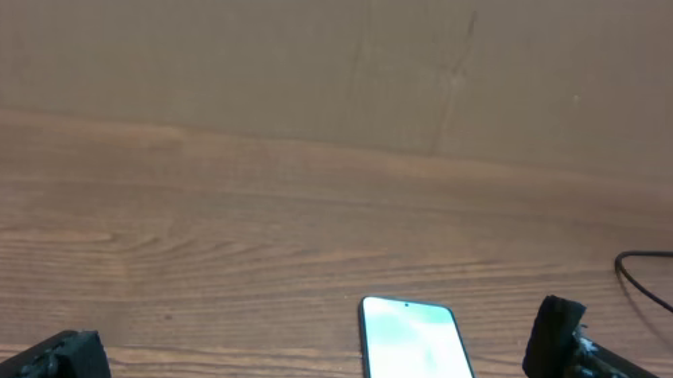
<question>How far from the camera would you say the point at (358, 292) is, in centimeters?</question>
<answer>Its depth is about 36.7 cm.</answer>
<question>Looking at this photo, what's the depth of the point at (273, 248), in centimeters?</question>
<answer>Depth: 39.7 cm.</answer>
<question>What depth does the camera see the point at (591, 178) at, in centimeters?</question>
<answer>Depth: 71.5 cm.</answer>
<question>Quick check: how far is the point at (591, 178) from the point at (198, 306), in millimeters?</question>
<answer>The distance is about 648 mm.</answer>
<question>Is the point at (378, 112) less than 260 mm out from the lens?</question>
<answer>no</answer>
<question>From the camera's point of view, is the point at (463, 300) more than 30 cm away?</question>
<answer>yes</answer>
